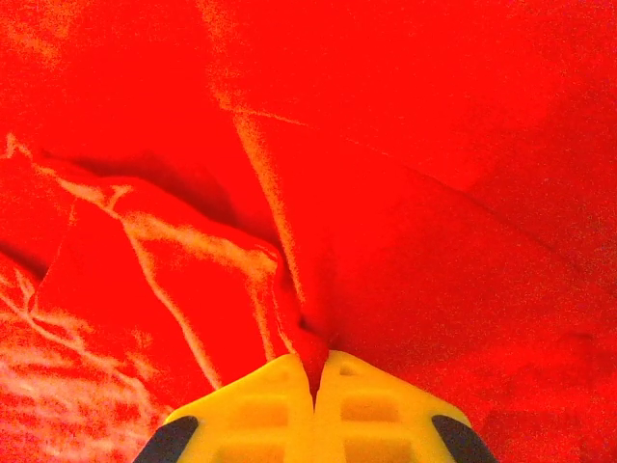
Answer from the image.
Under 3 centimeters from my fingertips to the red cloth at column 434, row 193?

no

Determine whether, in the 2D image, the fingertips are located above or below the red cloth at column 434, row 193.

below

